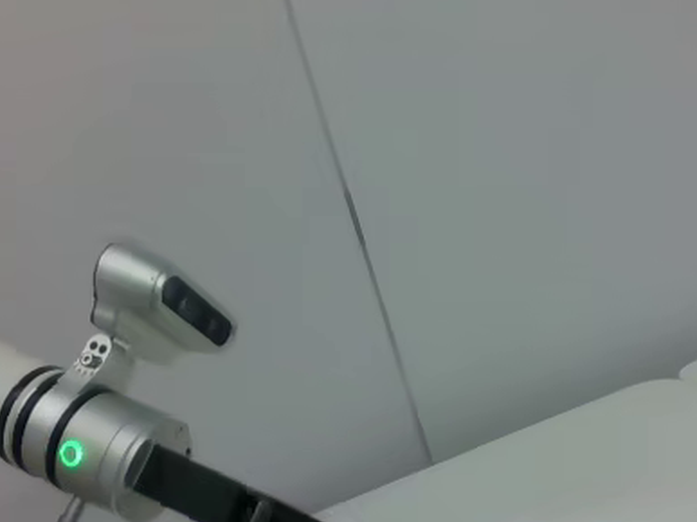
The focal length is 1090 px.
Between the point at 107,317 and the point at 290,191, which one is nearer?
the point at 107,317

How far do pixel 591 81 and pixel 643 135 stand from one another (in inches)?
2.63

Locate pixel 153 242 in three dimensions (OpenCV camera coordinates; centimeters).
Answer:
(-15.1, -1.4, 85.7)

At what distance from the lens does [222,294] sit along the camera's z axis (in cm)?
87.4

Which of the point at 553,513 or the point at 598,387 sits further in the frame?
the point at 598,387

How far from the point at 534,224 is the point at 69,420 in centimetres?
51.4

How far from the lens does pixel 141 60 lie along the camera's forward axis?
33.22 inches

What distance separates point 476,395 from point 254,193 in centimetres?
25.9

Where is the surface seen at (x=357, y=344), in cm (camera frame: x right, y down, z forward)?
(0.7, 7.0, 90.8)

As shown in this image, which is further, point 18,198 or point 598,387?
point 598,387

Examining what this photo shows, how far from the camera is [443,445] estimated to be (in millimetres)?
935

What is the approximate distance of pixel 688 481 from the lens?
0.681 m

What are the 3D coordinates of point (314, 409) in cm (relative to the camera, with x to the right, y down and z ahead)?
(-2.9, 12.4, 90.5)

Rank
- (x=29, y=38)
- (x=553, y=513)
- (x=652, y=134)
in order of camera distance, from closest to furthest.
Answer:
(x=553, y=513) → (x=29, y=38) → (x=652, y=134)

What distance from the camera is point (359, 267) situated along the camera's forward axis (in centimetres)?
90.1

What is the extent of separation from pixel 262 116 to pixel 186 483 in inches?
16.69

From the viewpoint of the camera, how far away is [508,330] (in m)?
0.936

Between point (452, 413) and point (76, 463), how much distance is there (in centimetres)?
47.6

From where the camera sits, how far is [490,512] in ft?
2.423

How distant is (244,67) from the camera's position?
2.830 ft

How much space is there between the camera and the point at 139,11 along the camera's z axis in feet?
2.757

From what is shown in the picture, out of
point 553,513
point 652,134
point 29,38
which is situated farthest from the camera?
point 652,134

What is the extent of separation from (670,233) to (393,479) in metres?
0.325
